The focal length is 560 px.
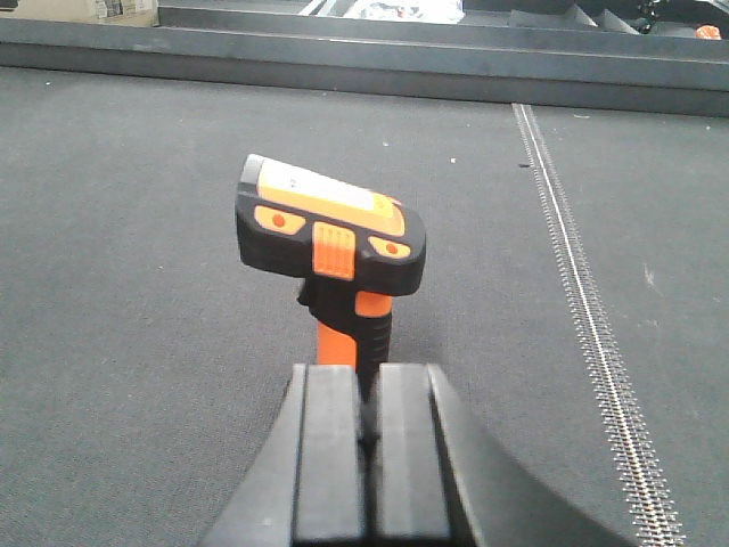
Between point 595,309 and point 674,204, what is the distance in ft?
0.757

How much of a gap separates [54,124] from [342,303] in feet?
2.050

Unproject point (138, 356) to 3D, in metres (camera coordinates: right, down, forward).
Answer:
(-0.167, 0.075, 0.424)

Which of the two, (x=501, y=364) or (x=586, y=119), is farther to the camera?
(x=586, y=119)

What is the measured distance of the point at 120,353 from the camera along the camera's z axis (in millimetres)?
425

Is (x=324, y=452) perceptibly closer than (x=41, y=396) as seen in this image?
Yes

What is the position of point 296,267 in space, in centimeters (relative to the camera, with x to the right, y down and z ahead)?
(-3.2, 0.6, 27.4)

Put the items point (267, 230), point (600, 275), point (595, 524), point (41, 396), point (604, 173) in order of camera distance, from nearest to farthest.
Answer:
point (595, 524) < point (267, 230) < point (41, 396) < point (600, 275) < point (604, 173)

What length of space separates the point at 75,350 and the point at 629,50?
1.029 metres

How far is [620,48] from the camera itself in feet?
3.406

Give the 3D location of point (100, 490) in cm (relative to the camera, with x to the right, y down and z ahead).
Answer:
(-15.5, 13.9, 33.7)

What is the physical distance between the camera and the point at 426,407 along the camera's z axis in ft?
0.325

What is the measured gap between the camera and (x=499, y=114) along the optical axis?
81.9 cm

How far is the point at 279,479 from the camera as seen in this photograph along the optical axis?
83mm

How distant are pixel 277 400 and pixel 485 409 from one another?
0.145 meters

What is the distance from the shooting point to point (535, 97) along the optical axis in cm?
84.4

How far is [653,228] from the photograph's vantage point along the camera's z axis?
1.929 feet

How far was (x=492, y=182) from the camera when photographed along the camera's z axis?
2.165ft

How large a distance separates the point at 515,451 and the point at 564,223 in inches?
11.62

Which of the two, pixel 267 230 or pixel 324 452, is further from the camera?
pixel 267 230

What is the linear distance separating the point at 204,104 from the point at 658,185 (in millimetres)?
609

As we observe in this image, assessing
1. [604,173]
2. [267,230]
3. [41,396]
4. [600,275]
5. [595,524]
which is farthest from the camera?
[604,173]

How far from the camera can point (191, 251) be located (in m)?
0.533
